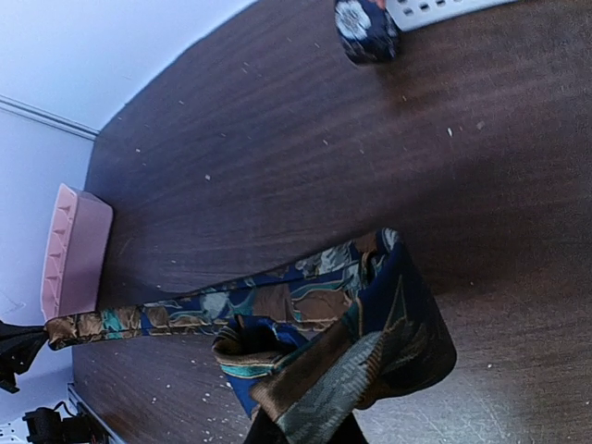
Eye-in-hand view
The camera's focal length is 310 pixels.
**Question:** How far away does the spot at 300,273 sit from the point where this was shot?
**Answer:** 24.9 cm.

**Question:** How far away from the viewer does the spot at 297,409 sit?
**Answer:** 6.7 cm.

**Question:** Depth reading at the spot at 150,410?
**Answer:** 35.3 cm.

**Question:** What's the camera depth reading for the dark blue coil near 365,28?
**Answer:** 18.0 cm.

